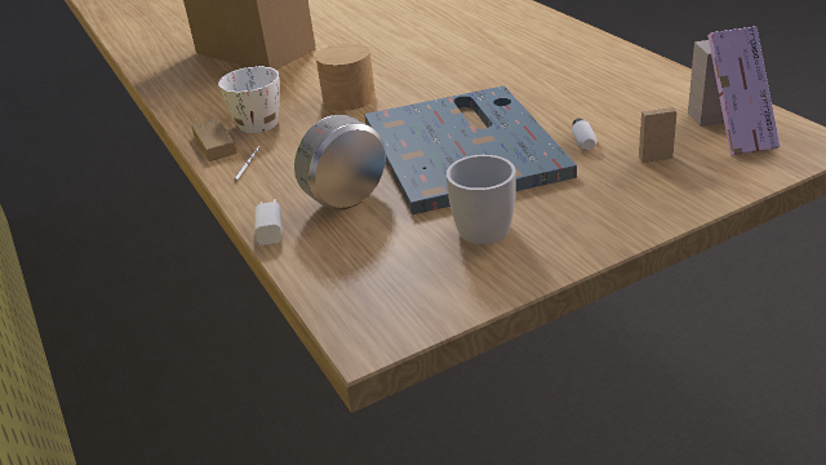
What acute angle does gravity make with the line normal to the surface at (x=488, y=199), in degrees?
89 deg.
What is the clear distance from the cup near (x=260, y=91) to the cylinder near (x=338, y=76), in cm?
4.8 cm.
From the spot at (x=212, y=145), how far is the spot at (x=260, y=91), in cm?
7.8 cm.
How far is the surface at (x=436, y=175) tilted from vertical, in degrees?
90 deg.
